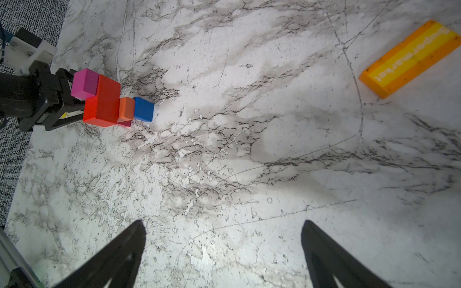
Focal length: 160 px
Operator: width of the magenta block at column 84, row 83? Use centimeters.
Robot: Around 3cm across.
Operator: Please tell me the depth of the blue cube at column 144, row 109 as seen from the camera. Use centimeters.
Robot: The depth is 26cm.
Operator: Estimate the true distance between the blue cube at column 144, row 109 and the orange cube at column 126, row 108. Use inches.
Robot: Around 1in.
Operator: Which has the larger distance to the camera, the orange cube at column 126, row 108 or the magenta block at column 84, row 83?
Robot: The orange cube lies farther out.
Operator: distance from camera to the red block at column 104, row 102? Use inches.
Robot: Its depth is about 9in.
